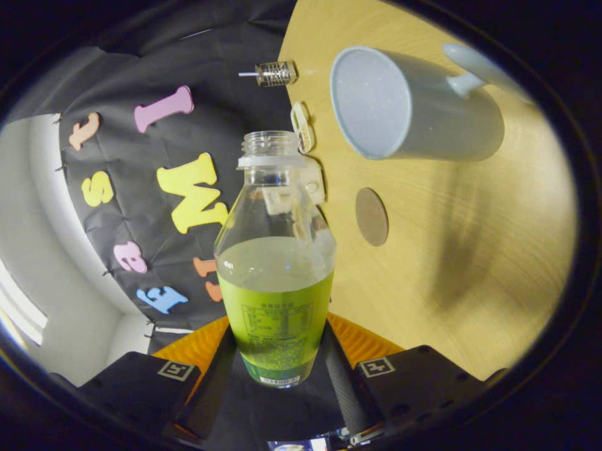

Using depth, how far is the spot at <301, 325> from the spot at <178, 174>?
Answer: 82.5 cm
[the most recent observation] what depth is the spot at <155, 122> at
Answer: 54.7 cm
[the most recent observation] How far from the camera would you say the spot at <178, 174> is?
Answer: 68.3 cm
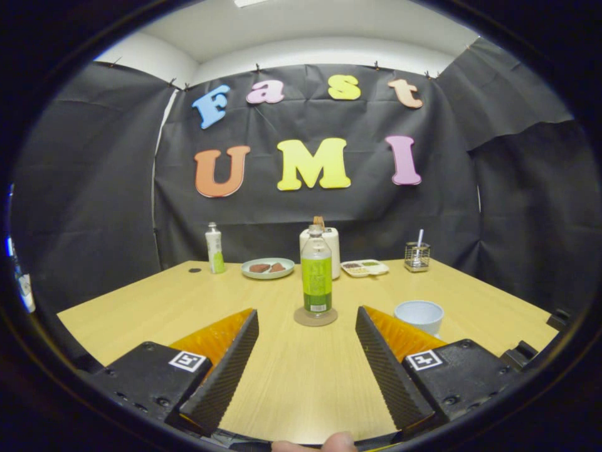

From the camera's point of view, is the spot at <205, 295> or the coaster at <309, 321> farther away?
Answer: the spot at <205, 295>
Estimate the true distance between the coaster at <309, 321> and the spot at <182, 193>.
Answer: 95.7 cm
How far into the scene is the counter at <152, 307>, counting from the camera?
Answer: 34.2 cm
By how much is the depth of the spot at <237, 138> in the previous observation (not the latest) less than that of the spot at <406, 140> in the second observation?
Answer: 17.5 cm
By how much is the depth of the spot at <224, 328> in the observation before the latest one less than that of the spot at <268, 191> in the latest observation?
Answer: 80.8 cm
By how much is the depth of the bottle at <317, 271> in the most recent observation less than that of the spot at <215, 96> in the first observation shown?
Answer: 18.6 cm
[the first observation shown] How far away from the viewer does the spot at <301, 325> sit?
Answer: 9.1 cm
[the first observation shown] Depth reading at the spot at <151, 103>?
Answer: 49.0 cm
